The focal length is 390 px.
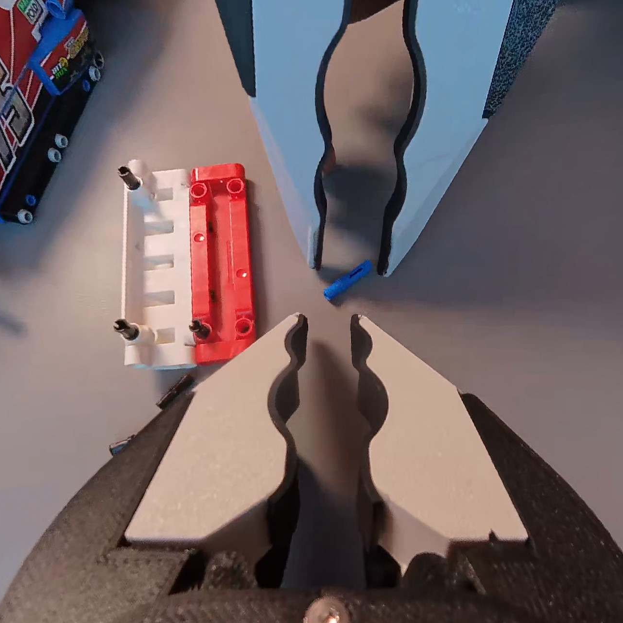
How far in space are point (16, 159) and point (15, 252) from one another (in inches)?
1.57

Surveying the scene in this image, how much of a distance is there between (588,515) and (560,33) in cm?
24.8

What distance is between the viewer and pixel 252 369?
0.102 meters

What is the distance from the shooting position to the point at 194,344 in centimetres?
15.5

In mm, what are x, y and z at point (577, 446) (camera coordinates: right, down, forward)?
(103, 53, 140)

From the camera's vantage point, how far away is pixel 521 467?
7.1 cm

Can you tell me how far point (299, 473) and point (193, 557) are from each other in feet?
0.284

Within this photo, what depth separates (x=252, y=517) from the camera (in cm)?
6.4

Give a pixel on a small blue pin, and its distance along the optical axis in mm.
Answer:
(347, 279), 164 mm

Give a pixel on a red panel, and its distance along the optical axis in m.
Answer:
(223, 263), 0.172 m

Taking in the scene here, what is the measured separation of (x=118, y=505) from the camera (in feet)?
0.219

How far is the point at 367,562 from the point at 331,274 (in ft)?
0.371

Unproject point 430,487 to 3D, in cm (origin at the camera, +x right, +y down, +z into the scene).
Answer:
(2.2, 3.3, 6.8)

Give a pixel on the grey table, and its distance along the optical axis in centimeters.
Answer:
(519, 343), 15.6 centimeters

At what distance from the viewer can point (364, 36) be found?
8.58 inches

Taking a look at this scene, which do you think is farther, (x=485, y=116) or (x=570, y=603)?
(x=485, y=116)

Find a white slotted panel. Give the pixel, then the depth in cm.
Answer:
(152, 268), 17.1 cm

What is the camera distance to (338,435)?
0.145 meters

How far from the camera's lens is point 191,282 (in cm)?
16.3

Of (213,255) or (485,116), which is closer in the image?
(485,116)

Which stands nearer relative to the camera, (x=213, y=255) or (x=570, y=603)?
(x=570, y=603)
